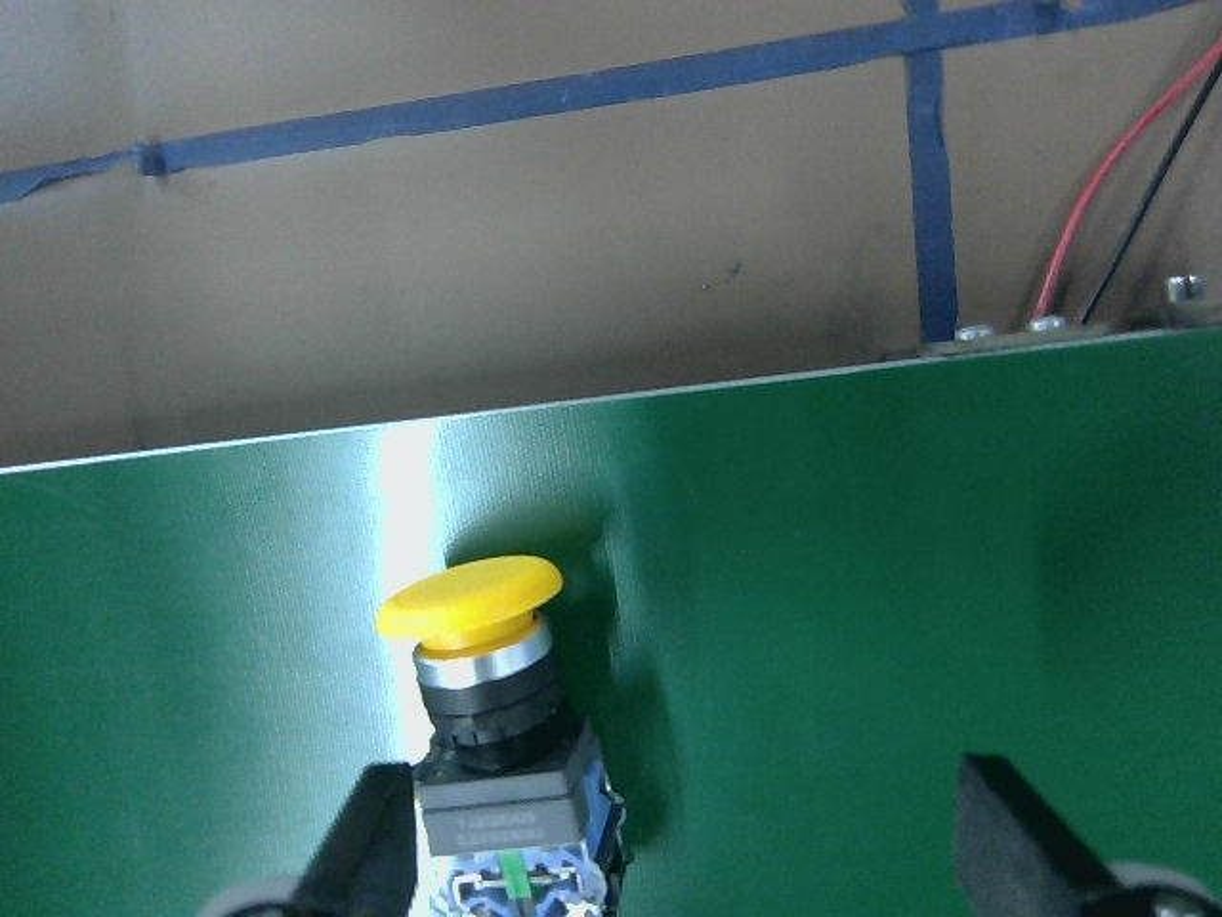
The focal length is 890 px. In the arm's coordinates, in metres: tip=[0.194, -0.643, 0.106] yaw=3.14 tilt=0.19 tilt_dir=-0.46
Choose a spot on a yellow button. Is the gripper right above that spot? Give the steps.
Yellow button: pixel (480, 669)
Spot straight below the gripper: (698, 710)
Offset right in the picture ≈ -0.041 m
Offset up in the picture ≈ 0.016 m
Picture right, in the arm's axes = (cos(yaw), sin(yaw)) = (cos(3.14), sin(3.14)) = (-1.000, 0.002)
Picture up, in the arm's axes = (-sin(yaw), cos(yaw)) = (-0.002, -1.000)
Move = offset right · picture right + offset up · picture up = -0.041 · (-1.000, 0.002) + 0.016 · (-0.002, -1.000) = (0.041, -0.016) m
New position = tip + move = (0.194, -0.643) + (0.041, -0.016) = (0.235, -0.659) m
Length of the move = √(0.041² + (-0.016)²) = 0.044 m
Lined up (within 0.02 m)? 0.044 ≥ 0.02, so no
